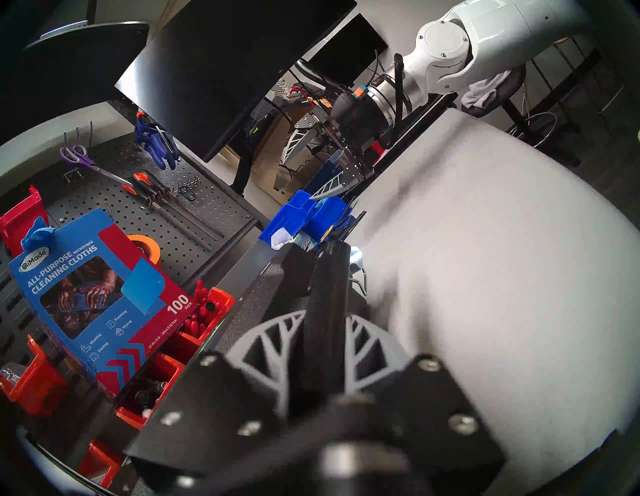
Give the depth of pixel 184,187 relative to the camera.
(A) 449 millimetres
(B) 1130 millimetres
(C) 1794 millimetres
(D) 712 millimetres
D
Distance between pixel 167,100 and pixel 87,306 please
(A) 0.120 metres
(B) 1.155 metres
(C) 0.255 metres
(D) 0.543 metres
D
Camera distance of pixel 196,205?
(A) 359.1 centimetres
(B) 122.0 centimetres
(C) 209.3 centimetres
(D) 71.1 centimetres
D
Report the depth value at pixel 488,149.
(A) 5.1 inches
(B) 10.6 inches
B
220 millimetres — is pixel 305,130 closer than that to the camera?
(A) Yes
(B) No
B
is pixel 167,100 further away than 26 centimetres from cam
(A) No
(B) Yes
B
